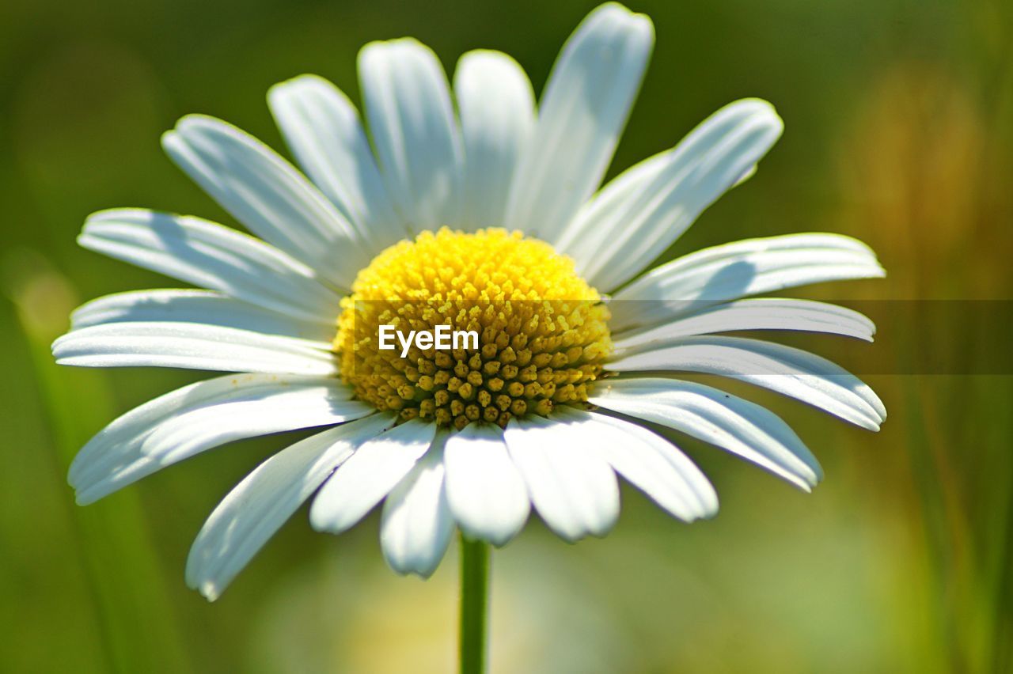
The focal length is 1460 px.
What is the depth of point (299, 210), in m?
0.099
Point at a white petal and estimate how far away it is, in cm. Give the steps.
Pixel: (205, 426)
Endpoints: (71, 466), (342, 384)
Span in pixels = √((342 − 71)² + (466 − 384)²) = 283 px
True span ≈ 1.6 cm
Depth = focal length × true span / span in pixels = 1460 × 1.6 / 283 = 8.3 cm
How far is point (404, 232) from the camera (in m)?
0.102
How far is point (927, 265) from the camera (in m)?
0.096
